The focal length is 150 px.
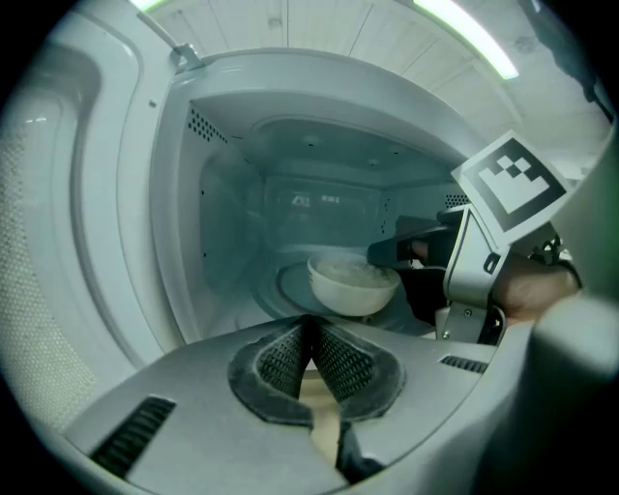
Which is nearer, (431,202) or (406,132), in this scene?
(406,132)

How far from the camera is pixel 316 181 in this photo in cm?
31.5

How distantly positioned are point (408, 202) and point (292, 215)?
256mm

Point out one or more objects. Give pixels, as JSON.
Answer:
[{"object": "glass turntable", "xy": [286, 291]}, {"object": "white bowl", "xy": [350, 287]}]

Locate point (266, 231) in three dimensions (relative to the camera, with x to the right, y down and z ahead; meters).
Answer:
(-0.103, -0.033, 0.334)

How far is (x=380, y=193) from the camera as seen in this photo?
13.50 inches

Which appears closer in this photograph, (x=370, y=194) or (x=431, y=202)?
(x=431, y=202)

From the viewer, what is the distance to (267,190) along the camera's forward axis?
308 millimetres

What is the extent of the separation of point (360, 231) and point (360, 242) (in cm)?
3.0

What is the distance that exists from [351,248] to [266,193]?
0.254 m

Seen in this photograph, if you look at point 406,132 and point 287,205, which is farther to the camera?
point 287,205

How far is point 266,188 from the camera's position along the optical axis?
0.304 meters

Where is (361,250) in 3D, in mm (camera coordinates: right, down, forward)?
(136, 15, 379)

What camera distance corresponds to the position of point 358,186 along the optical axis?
32.7 cm

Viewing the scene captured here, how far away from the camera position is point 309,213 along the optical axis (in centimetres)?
34.7

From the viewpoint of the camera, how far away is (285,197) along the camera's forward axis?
0.326 m

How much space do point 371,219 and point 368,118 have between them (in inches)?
11.22

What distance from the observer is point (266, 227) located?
332 mm
